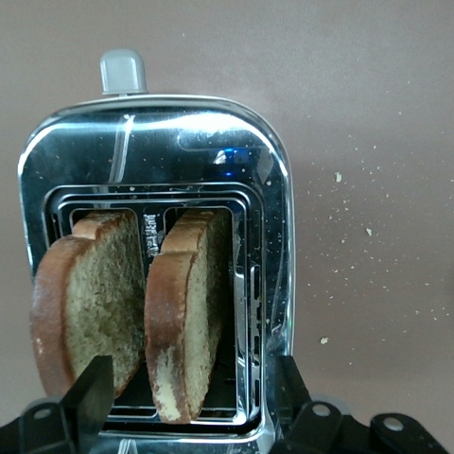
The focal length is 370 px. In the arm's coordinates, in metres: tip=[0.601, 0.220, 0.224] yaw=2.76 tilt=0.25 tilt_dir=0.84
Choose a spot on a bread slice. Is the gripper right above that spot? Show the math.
Bread slice: at (88, 293)
Spot straight below the gripper: (198, 350)
Offset right in the picture ≈ -0.055 m
Offset up in the picture ≈ 0.024 m
Picture right, in the arm's axes = (cos(yaw), sin(yaw)) = (cos(2.76), sin(2.76)) = (-0.928, 0.372)
Picture up, in the arm's axes = (-sin(yaw), cos(yaw)) = (-0.372, -0.928)
Move = offset right × picture right + offset up × picture up = -0.055 × (-0.928, 0.372) + 0.024 × (-0.372, -0.928) = (0.042, -0.043) m
Target = tip + move = (0.601, 0.220) + (0.042, -0.043) = (0.643, 0.177) m
Distance to move = √(0.042² + (-0.043)²) = 0.060 m
Lined up (within 0.02 m)? 0.060 ≥ 0.02, so no
